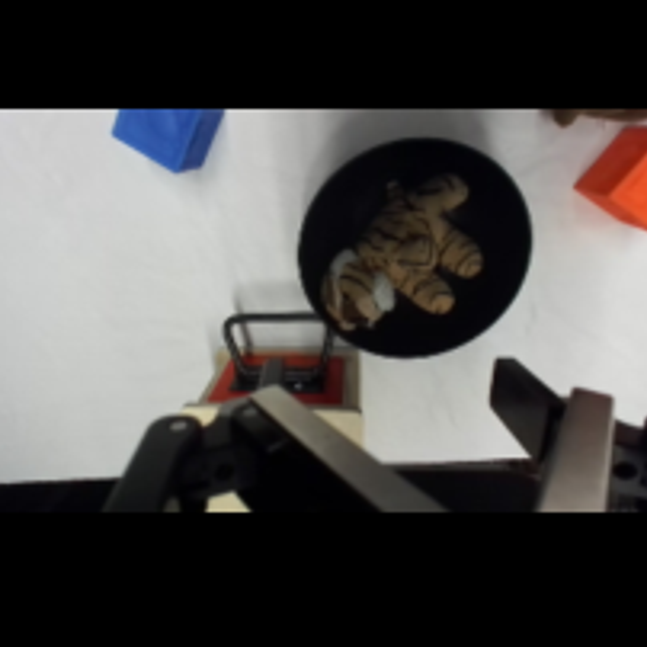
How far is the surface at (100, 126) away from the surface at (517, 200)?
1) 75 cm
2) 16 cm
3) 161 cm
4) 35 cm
4) 35 cm
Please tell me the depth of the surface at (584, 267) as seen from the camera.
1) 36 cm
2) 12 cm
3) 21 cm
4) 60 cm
1) 36 cm
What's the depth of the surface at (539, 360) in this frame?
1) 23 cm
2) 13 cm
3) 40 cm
3) 40 cm
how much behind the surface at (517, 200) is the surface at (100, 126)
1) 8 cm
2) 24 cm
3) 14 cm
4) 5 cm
4) 5 cm
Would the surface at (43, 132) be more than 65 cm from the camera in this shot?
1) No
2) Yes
1) No
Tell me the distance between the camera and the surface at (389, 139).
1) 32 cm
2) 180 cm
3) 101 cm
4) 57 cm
1) 32 cm
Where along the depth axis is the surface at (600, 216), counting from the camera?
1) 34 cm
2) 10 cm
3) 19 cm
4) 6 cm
1) 34 cm
